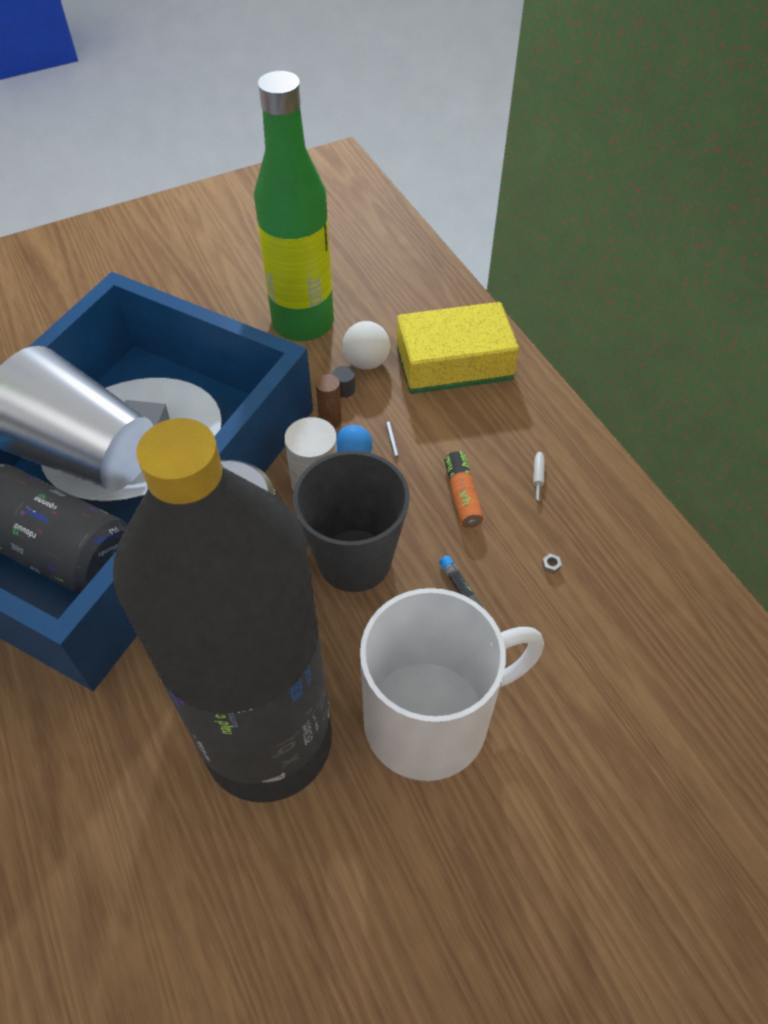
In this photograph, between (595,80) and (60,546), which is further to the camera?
(595,80)

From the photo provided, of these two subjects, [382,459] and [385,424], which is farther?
[385,424]

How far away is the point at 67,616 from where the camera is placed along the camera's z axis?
0.544 m

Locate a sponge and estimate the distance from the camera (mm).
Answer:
(456, 347), 734 mm

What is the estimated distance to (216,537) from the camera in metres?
0.339

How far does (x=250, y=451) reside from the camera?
2.184 ft

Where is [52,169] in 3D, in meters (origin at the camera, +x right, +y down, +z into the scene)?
(-0.960, -0.992, 2.442)

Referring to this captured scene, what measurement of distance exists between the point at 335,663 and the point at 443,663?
78 mm

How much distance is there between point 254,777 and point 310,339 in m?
0.432

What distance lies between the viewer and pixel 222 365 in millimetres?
739

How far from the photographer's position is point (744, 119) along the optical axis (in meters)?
0.762

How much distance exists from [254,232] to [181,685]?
61.5cm

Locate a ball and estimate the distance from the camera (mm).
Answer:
(366,345), 740 mm

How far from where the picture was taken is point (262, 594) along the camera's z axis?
360 mm

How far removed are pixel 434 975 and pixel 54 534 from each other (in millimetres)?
380

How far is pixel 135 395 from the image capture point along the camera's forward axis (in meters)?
0.735

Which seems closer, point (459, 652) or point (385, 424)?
point (459, 652)

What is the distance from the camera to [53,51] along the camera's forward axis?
8.957 feet

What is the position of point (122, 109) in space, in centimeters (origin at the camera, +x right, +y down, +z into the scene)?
(-81.4, -125.3, 262.5)
